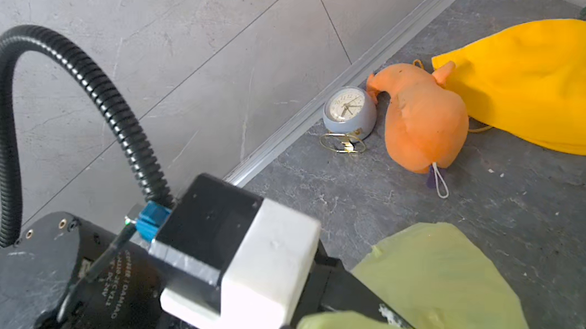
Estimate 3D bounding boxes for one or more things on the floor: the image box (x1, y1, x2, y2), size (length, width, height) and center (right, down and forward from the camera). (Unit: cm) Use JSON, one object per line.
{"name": "orange plush toy", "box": [367, 62, 469, 176], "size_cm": [17.9, 11.9, 8.6], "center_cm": [18.3, -7.3, 52.8]}
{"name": "gray alarm clock", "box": [322, 87, 377, 139], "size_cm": [7.8, 7.2, 5.1], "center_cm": [9.7, -7.6, 60.4]}

